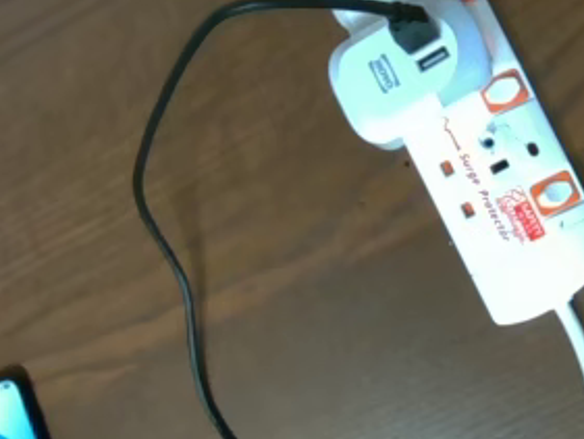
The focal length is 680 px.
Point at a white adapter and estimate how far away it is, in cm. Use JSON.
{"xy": [435, 94], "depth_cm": 28.7}
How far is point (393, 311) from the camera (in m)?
0.356
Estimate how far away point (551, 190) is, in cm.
31.3
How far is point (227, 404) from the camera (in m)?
0.380
